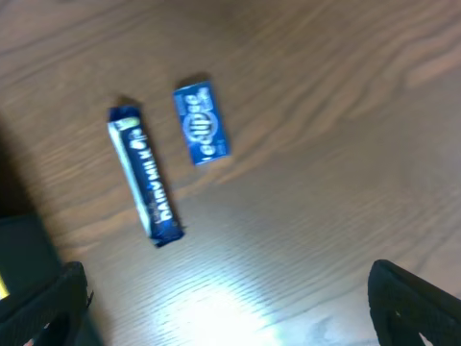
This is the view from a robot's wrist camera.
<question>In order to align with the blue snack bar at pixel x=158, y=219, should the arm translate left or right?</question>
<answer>I'd say left.</answer>
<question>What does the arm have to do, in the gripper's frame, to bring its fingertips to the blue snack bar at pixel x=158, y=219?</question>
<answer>It's 6.4 cm to the left, 10.0 cm down and 18.8 cm forward.</answer>
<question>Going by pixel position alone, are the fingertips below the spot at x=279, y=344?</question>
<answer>No.</answer>
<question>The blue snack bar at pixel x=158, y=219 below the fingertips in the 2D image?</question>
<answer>No.</answer>
